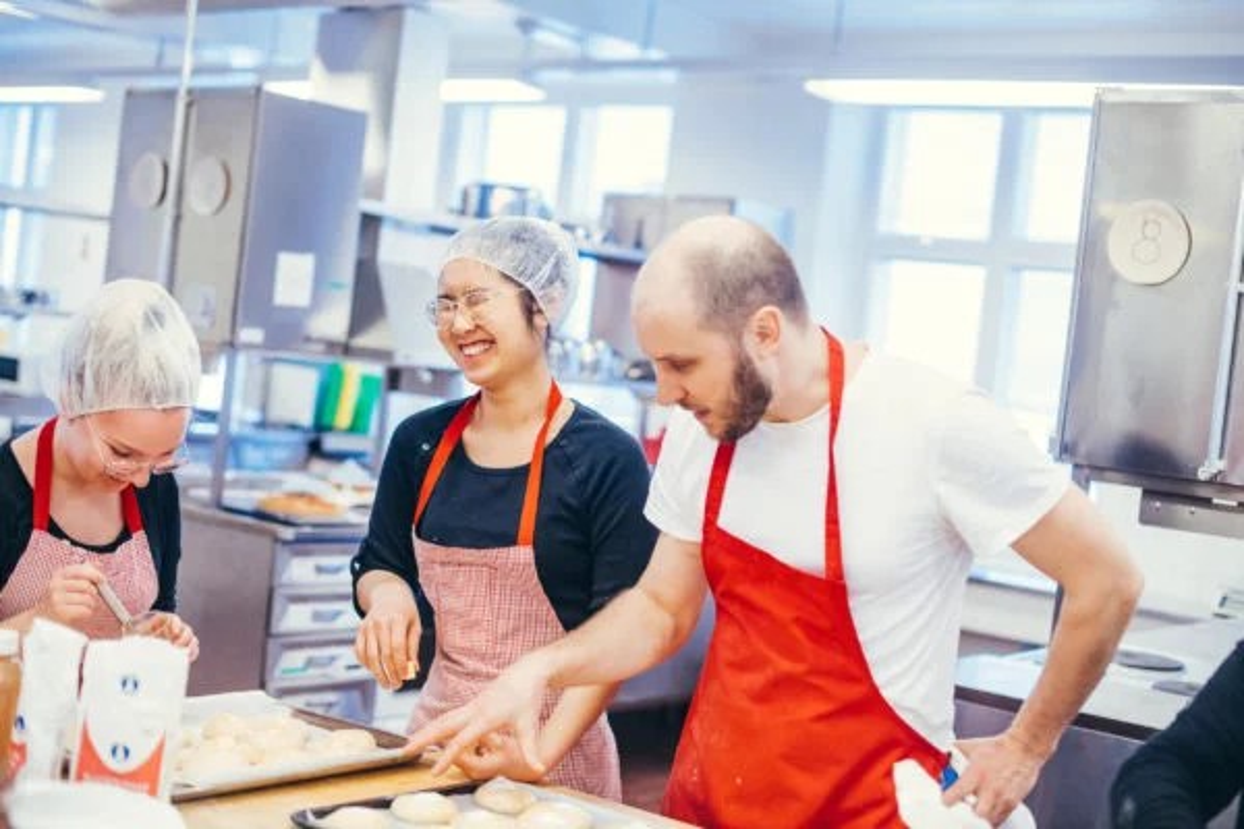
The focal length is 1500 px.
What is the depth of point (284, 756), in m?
2.039
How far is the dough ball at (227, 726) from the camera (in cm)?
213.5
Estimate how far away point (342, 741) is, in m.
2.118
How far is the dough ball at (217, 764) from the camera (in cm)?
196.5
